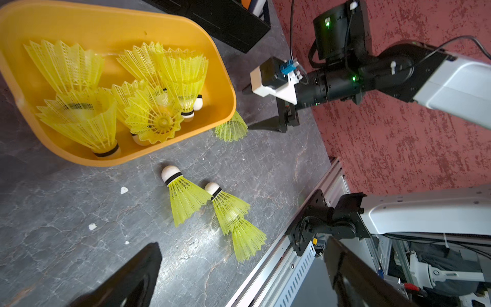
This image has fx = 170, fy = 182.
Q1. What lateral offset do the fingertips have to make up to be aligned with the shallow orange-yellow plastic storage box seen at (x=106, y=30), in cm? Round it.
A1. Approximately 17 cm to the left.

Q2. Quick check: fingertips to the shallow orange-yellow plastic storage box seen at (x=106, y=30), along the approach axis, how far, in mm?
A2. About 198 mm along the axis.

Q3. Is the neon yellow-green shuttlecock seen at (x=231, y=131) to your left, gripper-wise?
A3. yes

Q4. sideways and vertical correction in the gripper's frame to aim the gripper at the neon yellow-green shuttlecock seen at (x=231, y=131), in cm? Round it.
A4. Go 3 cm to the left and 4 cm down.

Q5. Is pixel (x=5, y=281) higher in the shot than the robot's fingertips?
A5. No.

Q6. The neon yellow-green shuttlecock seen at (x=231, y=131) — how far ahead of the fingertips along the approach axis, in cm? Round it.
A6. 28 cm in the pointing direction.

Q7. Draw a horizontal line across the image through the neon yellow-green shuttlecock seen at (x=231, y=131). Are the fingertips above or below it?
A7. In the image, the fingertips are below the neon yellow-green shuttlecock seen at (x=231, y=131).

